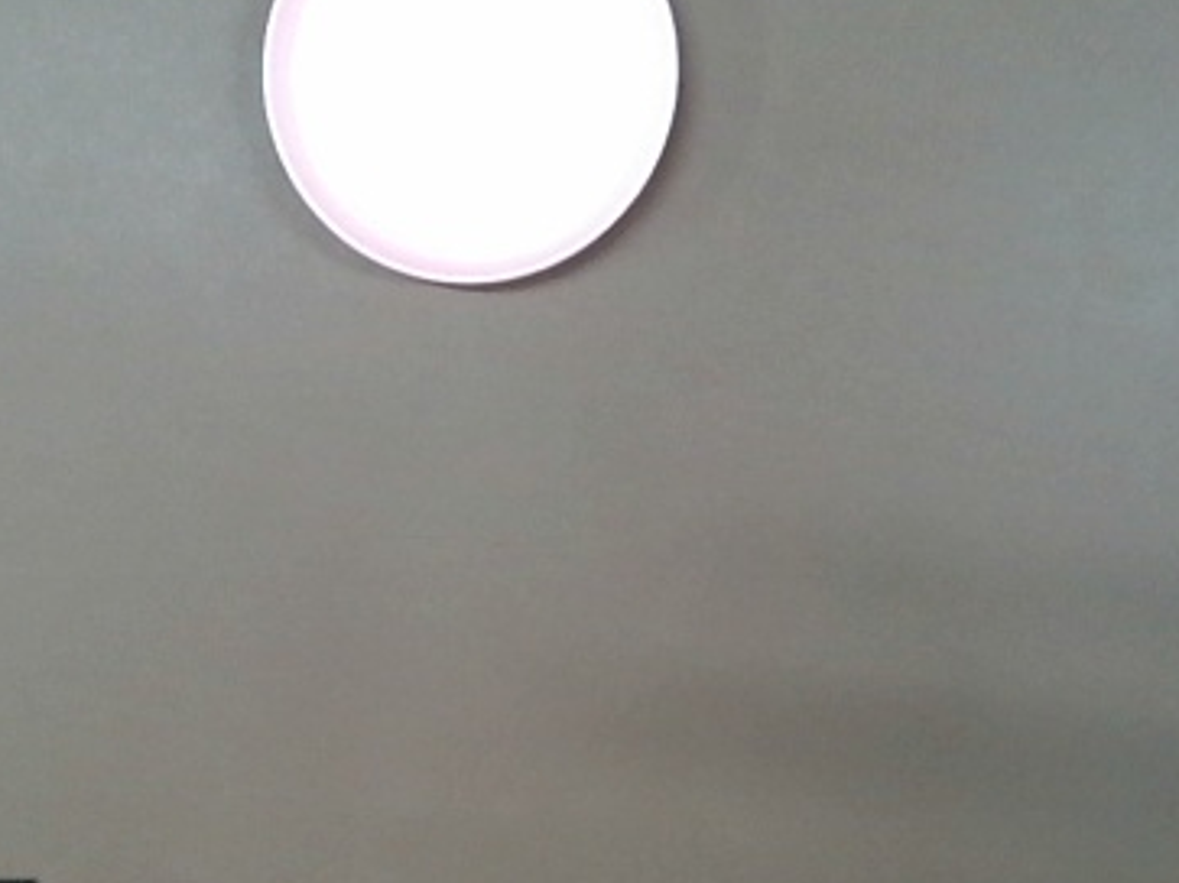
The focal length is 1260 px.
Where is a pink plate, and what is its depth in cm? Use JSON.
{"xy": [475, 69], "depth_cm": 61.3}
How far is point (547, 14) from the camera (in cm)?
60.8
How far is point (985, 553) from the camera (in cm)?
64.0
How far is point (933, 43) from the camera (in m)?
0.609
